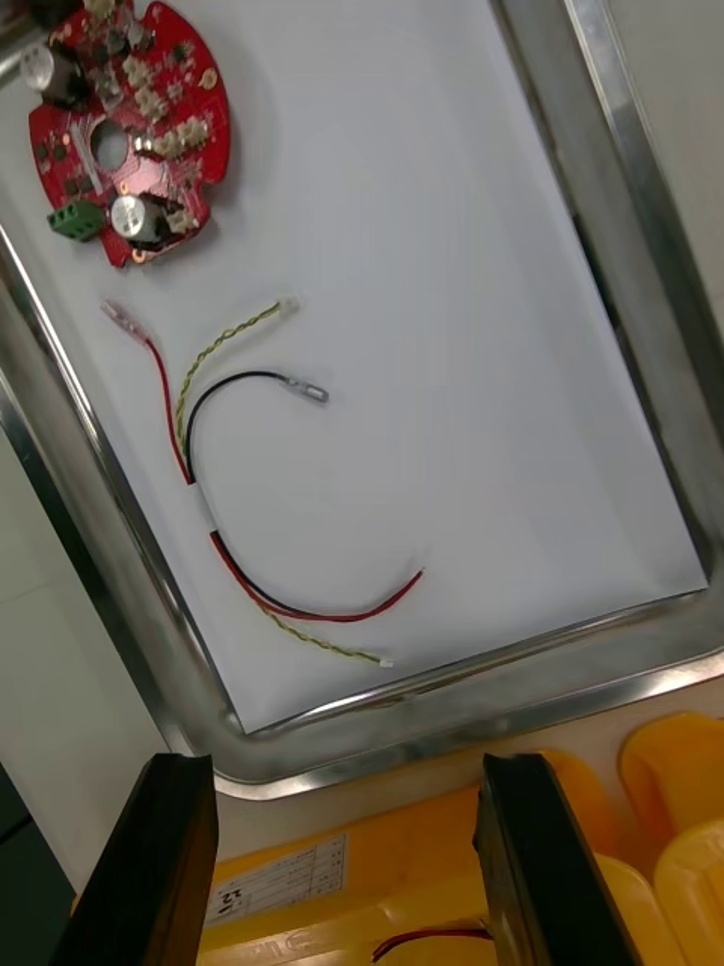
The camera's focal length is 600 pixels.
The span of the green terminal block at column 82, row 219 along its longest direction is 2.0 centimeters.
From the viewpoint of this photo, the red circuit board at column 177, row 62 is 21.4 centimeters away.
The depth of the grey capacitor at column 53, row 76 is 21.4 centimeters.
The distance from the camera to the green terminal block at column 82, row 219 comes out to 23.2 centimeters.
